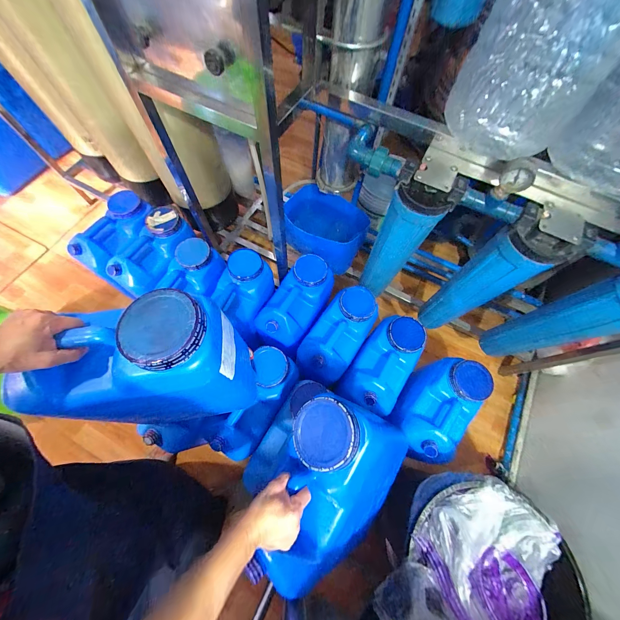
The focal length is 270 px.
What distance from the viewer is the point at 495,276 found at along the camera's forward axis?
64.2 centimetres

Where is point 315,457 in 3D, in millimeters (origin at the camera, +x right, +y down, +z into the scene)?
(10, 254, 458)

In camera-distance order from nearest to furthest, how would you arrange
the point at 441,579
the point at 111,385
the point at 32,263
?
the point at 111,385, the point at 441,579, the point at 32,263

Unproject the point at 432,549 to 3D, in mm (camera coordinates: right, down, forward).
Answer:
(264, 515, 570)

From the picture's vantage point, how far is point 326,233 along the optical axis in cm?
125.8

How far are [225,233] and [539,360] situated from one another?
1.52 m

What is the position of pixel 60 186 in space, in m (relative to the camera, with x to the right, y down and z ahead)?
(-1.561, -0.772, 1.662)

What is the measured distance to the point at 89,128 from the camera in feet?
3.42

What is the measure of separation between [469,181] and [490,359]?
3.478 feet

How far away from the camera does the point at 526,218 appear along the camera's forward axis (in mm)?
524

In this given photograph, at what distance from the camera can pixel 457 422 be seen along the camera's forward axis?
81.1cm

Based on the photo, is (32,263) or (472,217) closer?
(472,217)

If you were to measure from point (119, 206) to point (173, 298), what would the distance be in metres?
0.94

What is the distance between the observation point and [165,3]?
433 millimetres

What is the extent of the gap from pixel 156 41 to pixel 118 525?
0.84m

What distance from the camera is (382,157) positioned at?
58.1 centimetres

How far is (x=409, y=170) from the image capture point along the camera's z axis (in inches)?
21.78

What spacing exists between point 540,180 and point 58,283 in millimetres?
2109

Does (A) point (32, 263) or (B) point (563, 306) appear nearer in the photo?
(B) point (563, 306)

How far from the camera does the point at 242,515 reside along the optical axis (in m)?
0.40

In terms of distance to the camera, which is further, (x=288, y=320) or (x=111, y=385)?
(x=288, y=320)

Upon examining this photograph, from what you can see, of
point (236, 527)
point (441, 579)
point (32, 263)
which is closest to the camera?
point (236, 527)

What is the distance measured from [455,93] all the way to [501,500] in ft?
2.82
